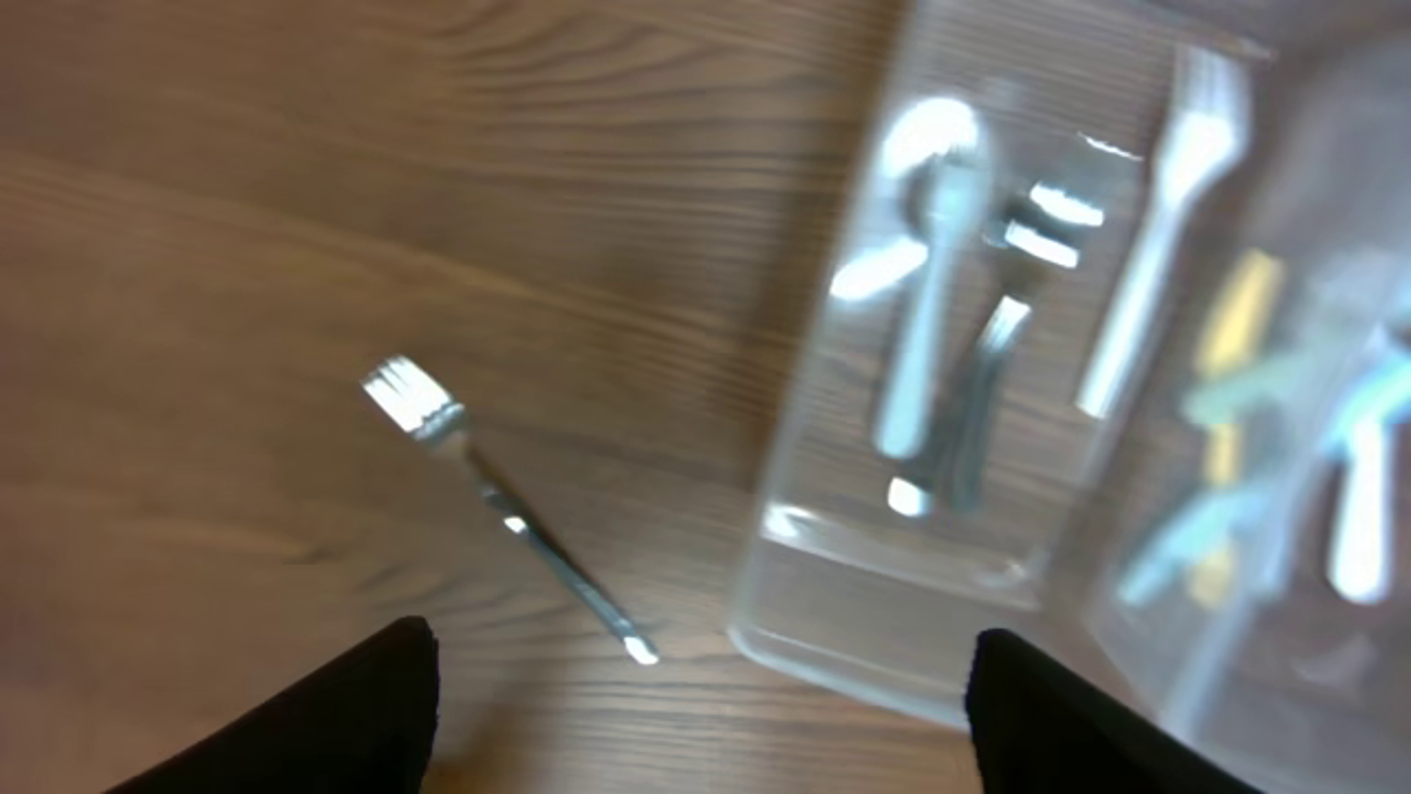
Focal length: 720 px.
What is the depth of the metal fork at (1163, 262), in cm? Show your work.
True size ~ 15.3 cm
Endpoints: (1128, 383), (1225, 58)
Size in pixels = sqrt((1225 - 1128)**2 + (383 - 58)**2) = 339 px
Depth = focal length * true size / size in pixels = 720 * 15.3 / 339 = 32.5 cm
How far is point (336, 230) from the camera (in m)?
0.341
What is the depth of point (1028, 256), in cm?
34.2
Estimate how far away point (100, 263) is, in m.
0.345
